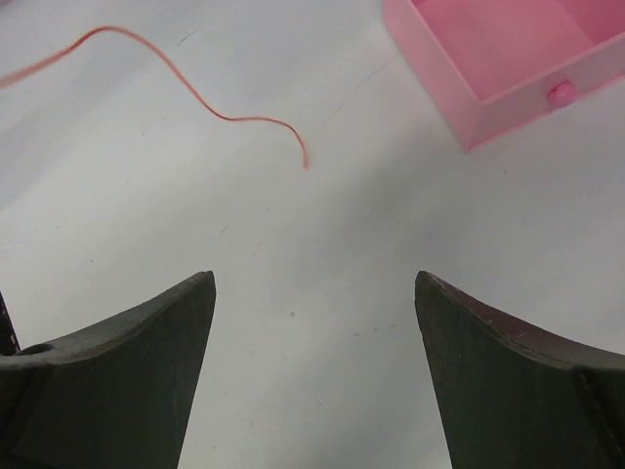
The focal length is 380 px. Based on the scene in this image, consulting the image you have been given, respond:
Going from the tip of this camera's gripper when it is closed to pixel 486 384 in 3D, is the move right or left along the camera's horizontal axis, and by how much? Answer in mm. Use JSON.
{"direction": "right", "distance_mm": 40}

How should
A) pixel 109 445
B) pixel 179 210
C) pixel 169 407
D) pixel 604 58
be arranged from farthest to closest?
pixel 179 210 > pixel 604 58 > pixel 169 407 > pixel 109 445

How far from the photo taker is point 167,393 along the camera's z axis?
0.340 feet

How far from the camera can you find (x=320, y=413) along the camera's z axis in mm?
303

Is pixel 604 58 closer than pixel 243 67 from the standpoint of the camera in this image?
Yes

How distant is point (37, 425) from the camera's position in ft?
0.192

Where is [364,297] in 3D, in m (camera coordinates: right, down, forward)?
(0.040, 0.050, 0.320)

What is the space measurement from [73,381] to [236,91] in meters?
0.381

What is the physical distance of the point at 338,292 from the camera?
12.80 inches

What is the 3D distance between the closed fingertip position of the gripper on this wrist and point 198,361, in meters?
0.051

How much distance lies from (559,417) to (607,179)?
321 mm

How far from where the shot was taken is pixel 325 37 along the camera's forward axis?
395 mm

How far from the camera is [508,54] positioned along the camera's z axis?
34.6 centimetres

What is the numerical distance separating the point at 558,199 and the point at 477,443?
0.915ft

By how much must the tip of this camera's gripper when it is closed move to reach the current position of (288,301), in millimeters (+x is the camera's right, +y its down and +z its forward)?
(-23, 39, 182)

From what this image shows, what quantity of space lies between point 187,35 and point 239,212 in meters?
0.232

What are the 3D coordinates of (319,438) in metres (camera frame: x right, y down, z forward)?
(0.002, 0.158, 0.299)

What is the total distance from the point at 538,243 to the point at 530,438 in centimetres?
27.2

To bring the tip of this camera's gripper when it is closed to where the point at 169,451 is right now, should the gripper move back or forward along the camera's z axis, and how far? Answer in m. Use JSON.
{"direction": "back", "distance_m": 0.044}

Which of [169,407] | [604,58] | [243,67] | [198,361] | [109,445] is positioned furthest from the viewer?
[243,67]

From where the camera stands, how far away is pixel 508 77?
340mm

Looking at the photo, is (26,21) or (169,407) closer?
(169,407)

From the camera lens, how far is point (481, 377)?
0.090 meters

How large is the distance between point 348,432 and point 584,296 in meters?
0.209

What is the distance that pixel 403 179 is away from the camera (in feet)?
1.113

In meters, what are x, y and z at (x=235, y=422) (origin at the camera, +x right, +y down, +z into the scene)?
(-0.067, 0.154, 0.314)

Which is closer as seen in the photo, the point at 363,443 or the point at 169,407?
the point at 169,407
